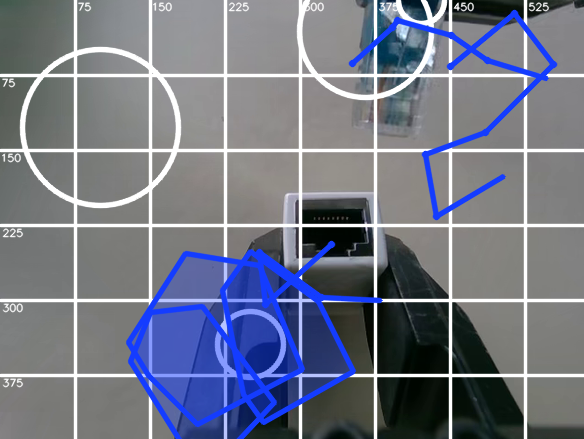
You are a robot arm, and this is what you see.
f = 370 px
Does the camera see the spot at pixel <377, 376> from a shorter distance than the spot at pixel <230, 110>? Yes
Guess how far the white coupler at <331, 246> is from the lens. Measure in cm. Estimated at 7.9 centimeters.
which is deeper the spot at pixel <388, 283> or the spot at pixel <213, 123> Looks like the spot at pixel <213, 123>.
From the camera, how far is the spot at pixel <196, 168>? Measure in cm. Looks like 12.2 centimeters.
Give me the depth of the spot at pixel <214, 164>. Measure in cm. Close to 12.3 centimeters.
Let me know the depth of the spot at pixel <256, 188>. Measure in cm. 12.1 centimeters or so.
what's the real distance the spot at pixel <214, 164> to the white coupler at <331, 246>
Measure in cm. My estimate is 6.2 centimeters.
